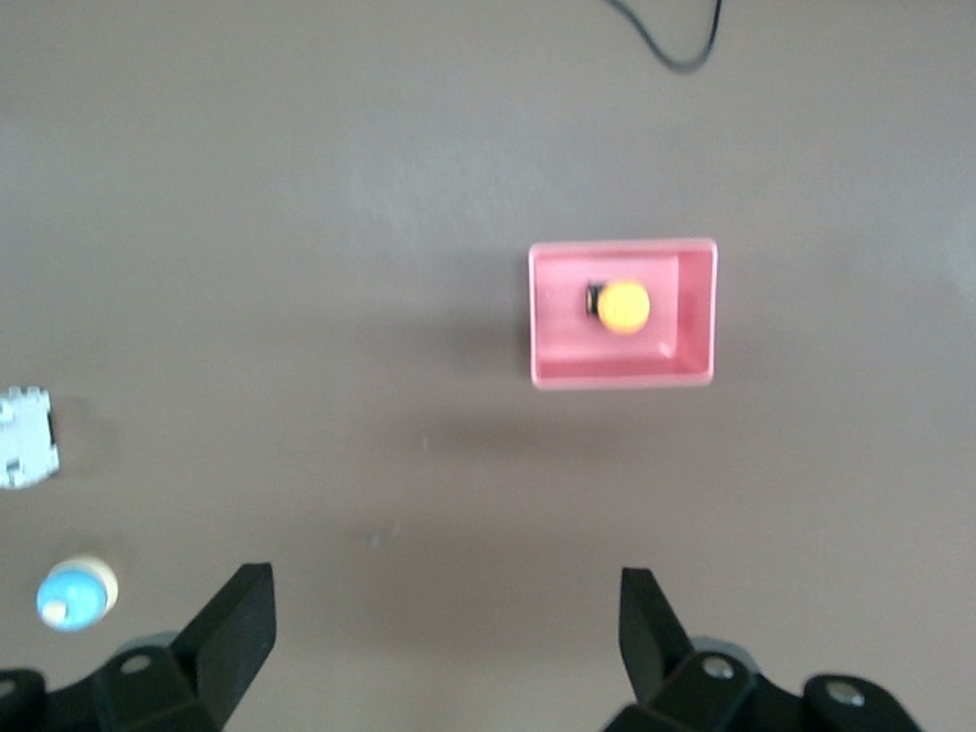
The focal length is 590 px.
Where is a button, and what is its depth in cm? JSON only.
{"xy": [622, 307], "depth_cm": 44.7}
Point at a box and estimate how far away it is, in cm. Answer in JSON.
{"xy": [693, 351], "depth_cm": 50.1}
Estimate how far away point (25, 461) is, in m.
0.51
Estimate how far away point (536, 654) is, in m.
0.59
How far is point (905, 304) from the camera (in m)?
0.52
